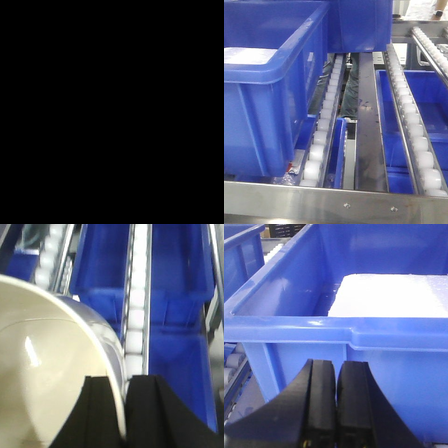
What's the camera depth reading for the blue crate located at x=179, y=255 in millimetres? 891 mm
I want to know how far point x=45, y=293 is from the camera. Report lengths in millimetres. 109 mm
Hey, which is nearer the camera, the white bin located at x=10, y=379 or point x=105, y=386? Point x=105, y=386
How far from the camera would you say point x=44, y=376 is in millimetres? 177 mm
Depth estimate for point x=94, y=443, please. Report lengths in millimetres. 78 mm
